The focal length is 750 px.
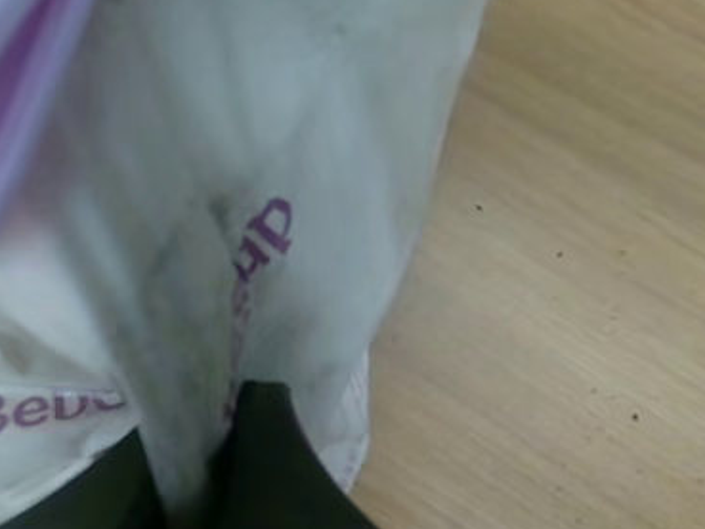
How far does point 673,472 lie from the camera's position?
16.2cm

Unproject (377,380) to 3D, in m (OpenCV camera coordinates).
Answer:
(0.005, 0.025, 0.157)

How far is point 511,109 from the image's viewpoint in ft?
0.645

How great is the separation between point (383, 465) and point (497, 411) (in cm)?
2.8

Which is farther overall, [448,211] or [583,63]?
[583,63]

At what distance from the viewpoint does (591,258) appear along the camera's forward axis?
7.15 inches

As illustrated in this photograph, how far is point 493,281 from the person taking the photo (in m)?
0.173

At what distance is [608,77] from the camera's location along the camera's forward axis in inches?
8.22

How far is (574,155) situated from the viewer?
0.194 m

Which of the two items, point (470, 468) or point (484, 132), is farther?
point (484, 132)

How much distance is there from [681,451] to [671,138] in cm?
8.5

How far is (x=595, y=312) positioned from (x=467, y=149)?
50 millimetres

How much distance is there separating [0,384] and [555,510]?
0.365 feet

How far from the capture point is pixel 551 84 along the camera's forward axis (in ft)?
0.666

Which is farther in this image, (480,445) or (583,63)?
(583,63)

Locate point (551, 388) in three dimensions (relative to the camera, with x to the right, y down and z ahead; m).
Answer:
(0.043, 0.027, 0.165)

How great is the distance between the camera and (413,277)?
169mm
